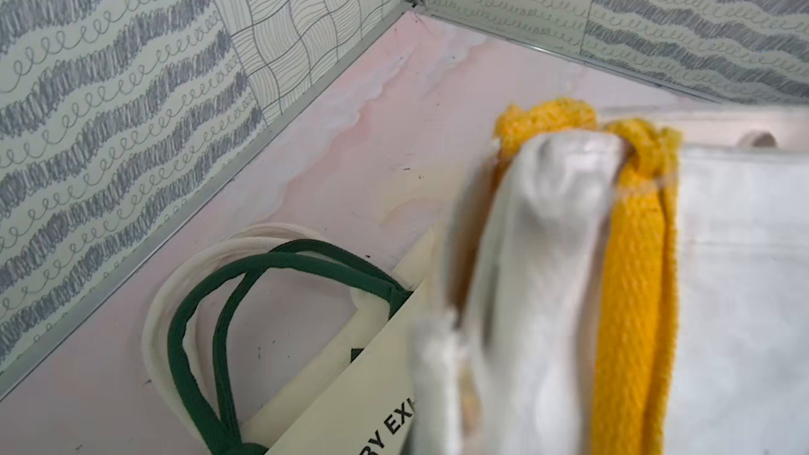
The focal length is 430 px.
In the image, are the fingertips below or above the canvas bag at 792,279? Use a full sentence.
In the image, the fingertips are below the canvas bag at 792,279.

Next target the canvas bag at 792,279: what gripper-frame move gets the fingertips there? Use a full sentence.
Relative to the jaws and in their own frame, the canvas bag at 792,279 is 7.6 centimeters right, 2.5 centimeters up and 1.5 centimeters forward.

